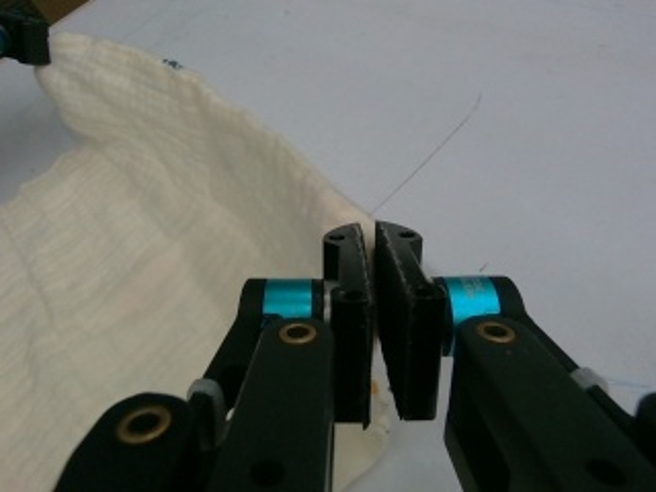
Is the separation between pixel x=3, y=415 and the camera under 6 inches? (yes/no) no
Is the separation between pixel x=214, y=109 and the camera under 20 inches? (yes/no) yes
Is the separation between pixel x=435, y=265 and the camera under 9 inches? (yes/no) yes
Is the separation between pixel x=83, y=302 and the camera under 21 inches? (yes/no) yes
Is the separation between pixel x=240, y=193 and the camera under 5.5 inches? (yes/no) no
